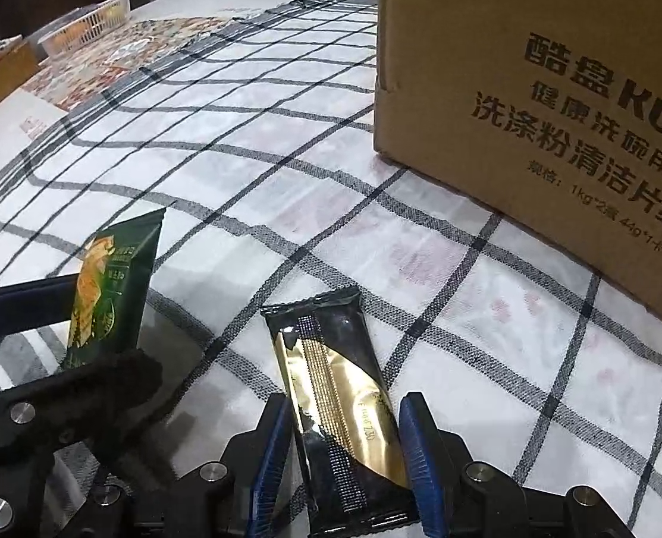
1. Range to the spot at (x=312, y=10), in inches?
It's 17.0 in away.
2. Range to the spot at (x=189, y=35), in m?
0.426 m from the camera.
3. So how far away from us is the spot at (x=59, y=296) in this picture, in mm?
Its depth is about 113 mm.
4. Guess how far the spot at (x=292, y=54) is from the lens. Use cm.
Roughly 31.5 cm.
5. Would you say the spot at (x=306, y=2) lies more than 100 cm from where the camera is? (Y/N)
N
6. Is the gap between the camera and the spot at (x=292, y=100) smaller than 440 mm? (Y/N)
Y
